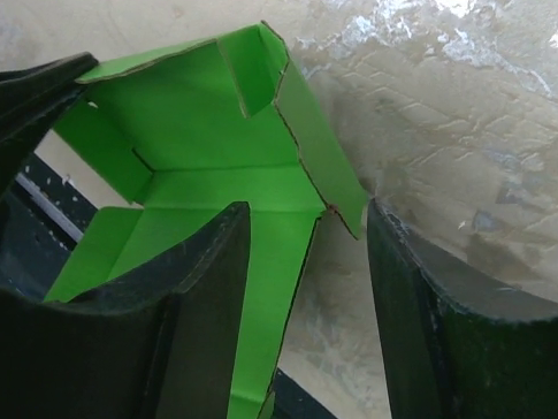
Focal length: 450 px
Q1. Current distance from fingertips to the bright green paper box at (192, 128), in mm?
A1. 97 millimeters

